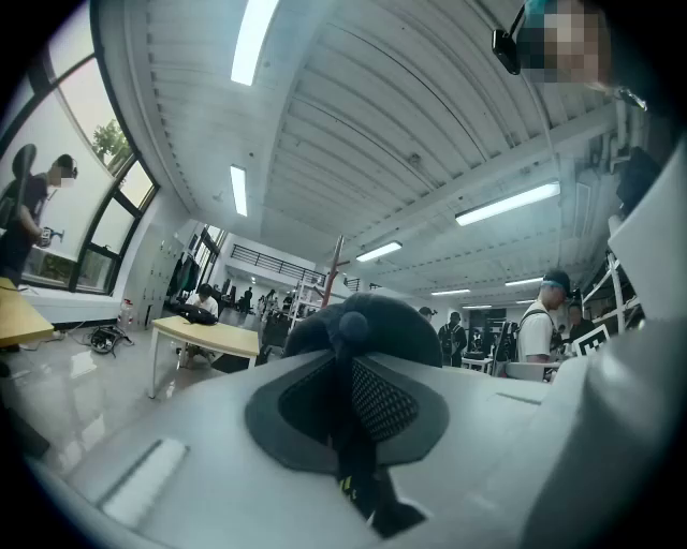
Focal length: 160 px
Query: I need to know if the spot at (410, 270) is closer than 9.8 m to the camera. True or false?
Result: True
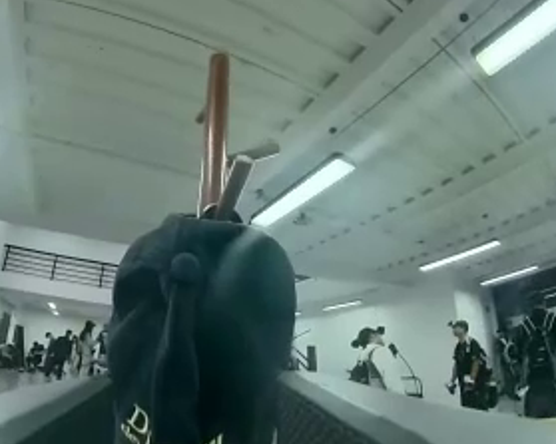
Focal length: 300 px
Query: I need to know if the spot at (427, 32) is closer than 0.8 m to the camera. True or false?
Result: False
